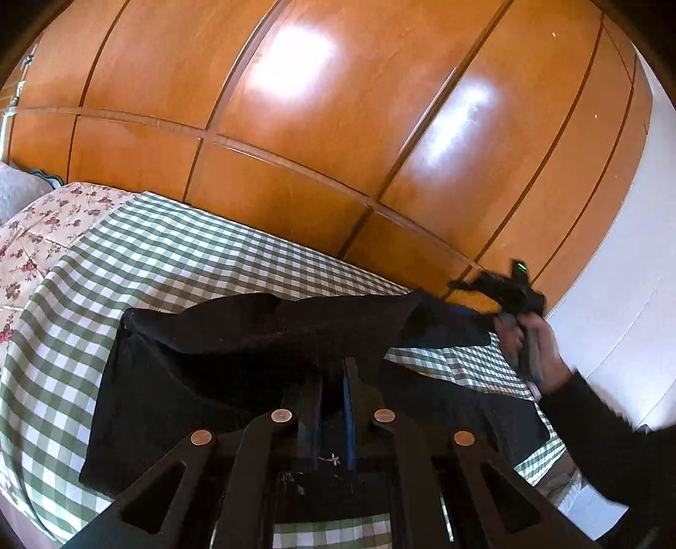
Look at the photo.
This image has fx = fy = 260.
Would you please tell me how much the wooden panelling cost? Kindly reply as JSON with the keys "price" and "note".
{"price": null, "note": "The cost of the panelling can't be told from the photo."}
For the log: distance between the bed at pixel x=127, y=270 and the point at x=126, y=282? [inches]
Approx. 0.9 inches
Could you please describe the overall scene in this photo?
A wide-angle view shows what looks like a bed against a glossy wood-panelled wall, with checked and floral fabric on it and a dark cloth lying on top. A dark gripper reaches in from the bottom of the photo. On the right, a hand in a dark sleeve holds a black device.
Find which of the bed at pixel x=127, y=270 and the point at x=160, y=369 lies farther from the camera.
The bed at pixel x=127, y=270
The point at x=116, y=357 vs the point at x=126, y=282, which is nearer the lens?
The point at x=116, y=357
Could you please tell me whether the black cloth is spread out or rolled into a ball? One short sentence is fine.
The black cloth is spread out, with some folds and creases.
